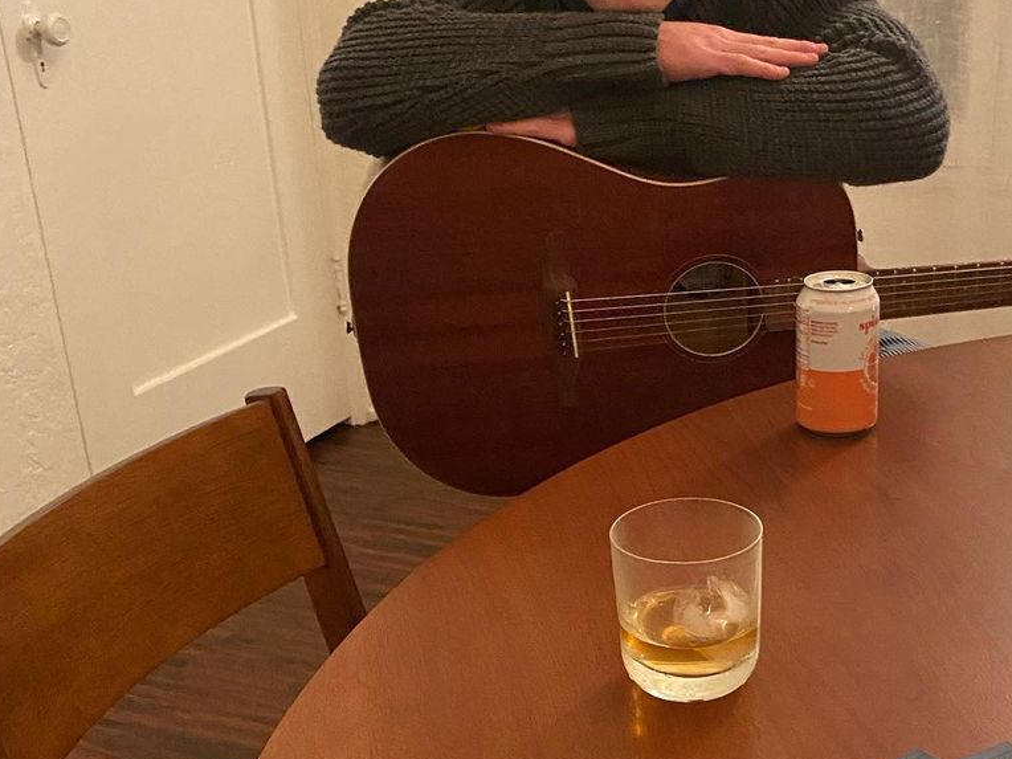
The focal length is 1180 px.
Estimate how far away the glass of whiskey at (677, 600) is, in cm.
66.8
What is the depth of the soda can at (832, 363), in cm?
96.5
